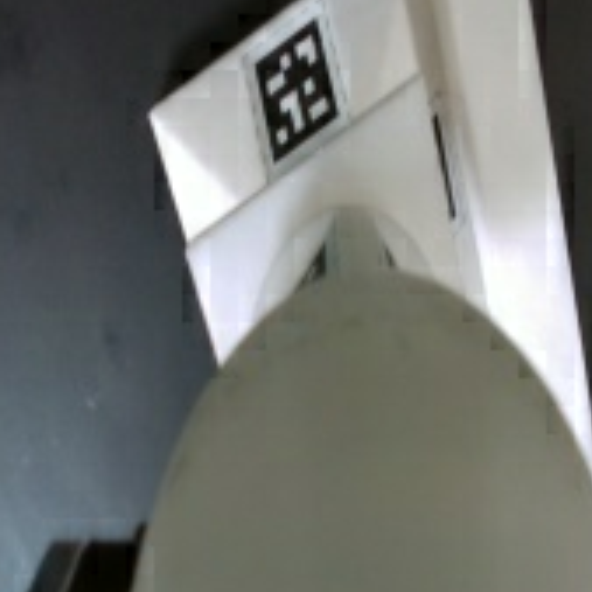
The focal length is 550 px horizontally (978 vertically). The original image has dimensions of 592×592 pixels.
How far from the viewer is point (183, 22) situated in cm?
17.4

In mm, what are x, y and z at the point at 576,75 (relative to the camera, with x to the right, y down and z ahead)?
(92, -41, 177)

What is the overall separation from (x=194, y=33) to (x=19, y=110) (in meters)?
0.057

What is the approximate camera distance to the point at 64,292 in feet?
0.624

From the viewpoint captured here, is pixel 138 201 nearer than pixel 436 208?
No

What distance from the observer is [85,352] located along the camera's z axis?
0.636 feet

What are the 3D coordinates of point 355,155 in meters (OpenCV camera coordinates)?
(0.013, -0.017, 0.119)

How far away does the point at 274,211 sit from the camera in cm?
12.1

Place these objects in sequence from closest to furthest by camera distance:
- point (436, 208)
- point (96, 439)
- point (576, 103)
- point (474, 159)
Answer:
1. point (436, 208)
2. point (474, 159)
3. point (576, 103)
4. point (96, 439)

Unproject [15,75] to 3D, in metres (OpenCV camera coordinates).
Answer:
(-0.087, -0.039, 0.178)

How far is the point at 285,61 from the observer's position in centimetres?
16.2

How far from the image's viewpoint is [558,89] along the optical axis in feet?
0.583

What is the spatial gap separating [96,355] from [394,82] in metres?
0.113

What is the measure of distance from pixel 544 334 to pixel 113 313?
139 mm

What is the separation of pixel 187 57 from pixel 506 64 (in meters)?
0.096

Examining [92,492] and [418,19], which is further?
[92,492]

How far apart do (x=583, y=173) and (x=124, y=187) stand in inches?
6.02

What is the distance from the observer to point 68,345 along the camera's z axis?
0.635 feet

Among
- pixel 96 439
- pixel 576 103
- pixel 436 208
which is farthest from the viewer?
pixel 96 439

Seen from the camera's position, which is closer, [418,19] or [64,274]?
[418,19]

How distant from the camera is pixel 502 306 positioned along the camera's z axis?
0.523 feet

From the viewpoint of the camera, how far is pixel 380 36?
0.158m

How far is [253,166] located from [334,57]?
2.9cm
